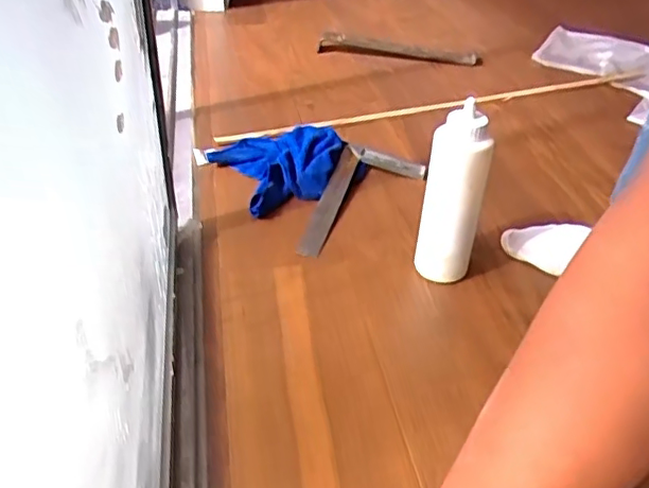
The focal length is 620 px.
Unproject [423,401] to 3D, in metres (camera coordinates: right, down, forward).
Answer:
(0.090, 0.144, 0.563)

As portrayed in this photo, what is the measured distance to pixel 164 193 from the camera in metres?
0.678

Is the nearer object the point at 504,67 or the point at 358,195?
the point at 358,195

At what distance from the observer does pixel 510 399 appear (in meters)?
0.330

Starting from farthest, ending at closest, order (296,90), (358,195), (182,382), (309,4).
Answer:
(309,4) → (296,90) → (358,195) → (182,382)

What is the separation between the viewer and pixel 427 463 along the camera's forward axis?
1.655ft

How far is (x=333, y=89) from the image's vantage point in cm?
107.6

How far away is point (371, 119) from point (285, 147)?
200 millimetres

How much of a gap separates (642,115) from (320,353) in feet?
2.469

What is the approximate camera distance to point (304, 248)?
0.740 meters

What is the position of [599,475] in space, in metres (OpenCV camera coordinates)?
(0.133, 0.112, 0.298)

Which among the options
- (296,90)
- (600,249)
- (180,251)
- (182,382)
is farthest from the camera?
(296,90)

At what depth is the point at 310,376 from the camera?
584mm

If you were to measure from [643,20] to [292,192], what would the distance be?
1.278 m

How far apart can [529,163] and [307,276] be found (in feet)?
1.373

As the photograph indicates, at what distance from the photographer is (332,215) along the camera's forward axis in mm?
788

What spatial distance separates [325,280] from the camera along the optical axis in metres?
0.695

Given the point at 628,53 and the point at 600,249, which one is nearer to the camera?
the point at 600,249

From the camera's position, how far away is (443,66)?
1.158 meters

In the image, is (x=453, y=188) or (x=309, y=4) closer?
(x=453, y=188)

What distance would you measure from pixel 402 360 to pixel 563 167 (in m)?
0.458

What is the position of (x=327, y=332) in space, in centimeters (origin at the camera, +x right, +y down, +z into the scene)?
(0.3, 9.1, 63.5)

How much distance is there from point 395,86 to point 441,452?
0.739m
